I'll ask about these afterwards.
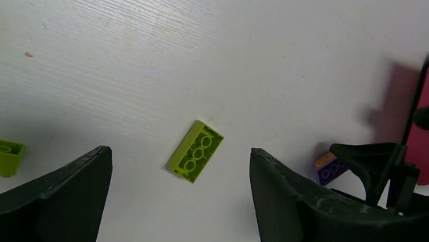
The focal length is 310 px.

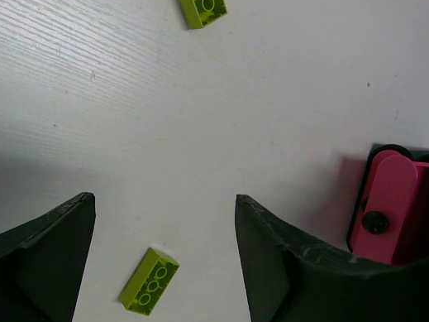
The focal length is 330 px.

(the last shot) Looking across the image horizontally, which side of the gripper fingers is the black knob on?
right
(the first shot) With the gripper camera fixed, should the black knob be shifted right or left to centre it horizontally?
left
